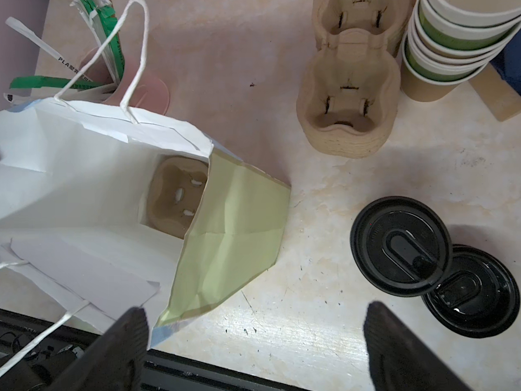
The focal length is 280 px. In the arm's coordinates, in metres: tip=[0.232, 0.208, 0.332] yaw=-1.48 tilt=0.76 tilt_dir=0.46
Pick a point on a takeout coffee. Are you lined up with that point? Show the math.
Takeout coffee: at (400, 244)
Going straight down, the gripper lands at: (326, 249)
Error right in the picture ≈ 0.078 m
Error up in the picture ≈ 0.013 m
Picture right, in the arm's axes = (cos(yaw), sin(yaw)) = (cos(-1.48), sin(-1.48)) = (0.091, -0.996)
Picture up, in the arm's axes = (-sin(yaw), cos(yaw)) = (0.996, 0.091)
Move = error right × picture right + error up × picture up = 0.078 × (0.091, -0.996) + 0.013 × (0.996, 0.091) = (0.020, -0.077) m
Target = tip + move = (0.232, 0.208) + (0.020, -0.077) = (0.252, 0.131) m
Distance to move = √(0.020² + (-0.077)²) = 0.080 m
Lined up (within 0.02 m)? 0.080 ≥ 0.02, so no
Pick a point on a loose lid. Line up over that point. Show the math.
Loose lid: at (472, 297)
Going straight down, the gripper lands at: (326, 249)
Error right in the picture ≈ 0.161 m
Error up in the picture ≈ -0.047 m
Picture right, in the arm's axes = (cos(yaw), sin(yaw)) = (cos(-1.48), sin(-1.48)) = (0.091, -0.996)
Picture up, in the arm's axes = (-sin(yaw), cos(yaw)) = (0.996, 0.091)
Move = error right × picture right + error up × picture up = 0.161 × (0.091, -0.996) + (-0.047) × (0.996, 0.091) = (-0.032, -0.165) m
Target = tip + move = (0.232, 0.208) + (-0.032, -0.165) = (0.200, 0.043) m
Distance to move = √((-0.032)² + (-0.165)²) = 0.168 m
Already lined up (within 0.02 m)? 0.168 ≥ 0.02, so no
